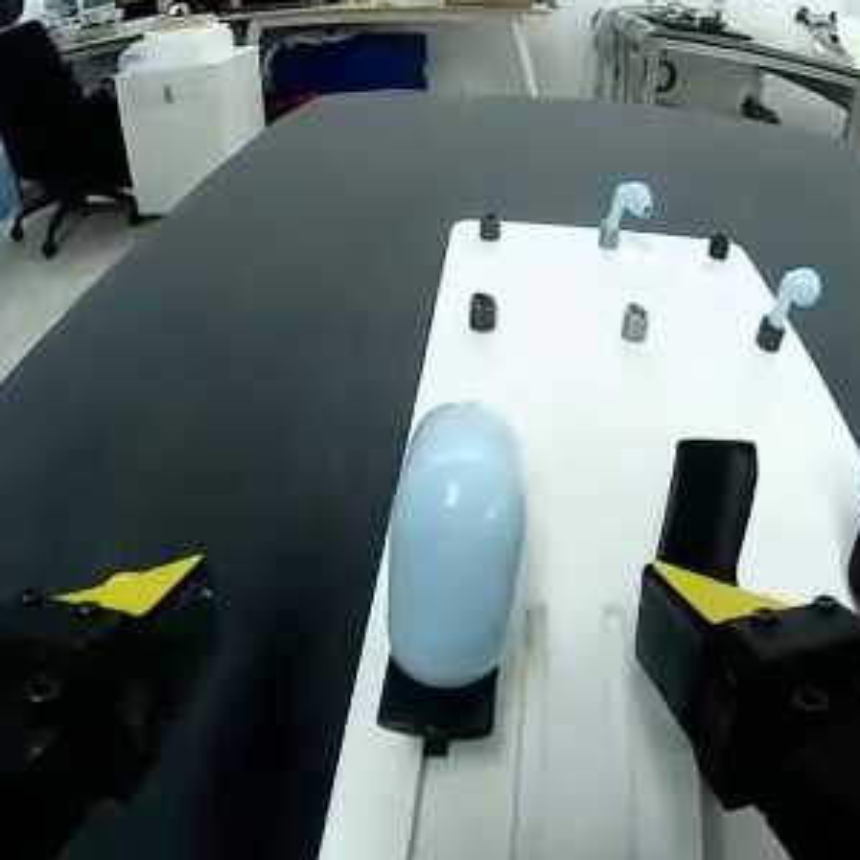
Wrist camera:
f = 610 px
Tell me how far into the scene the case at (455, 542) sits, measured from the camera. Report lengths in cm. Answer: 10cm
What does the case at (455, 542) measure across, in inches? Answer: 1in
